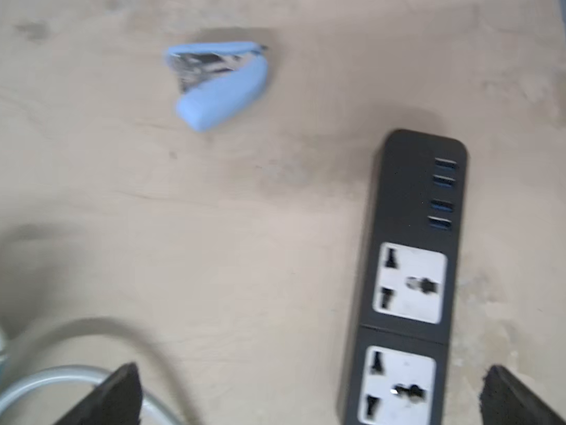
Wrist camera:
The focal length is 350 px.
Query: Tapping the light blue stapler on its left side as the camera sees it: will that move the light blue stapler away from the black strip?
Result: no
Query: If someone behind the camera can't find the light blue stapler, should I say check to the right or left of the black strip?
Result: left
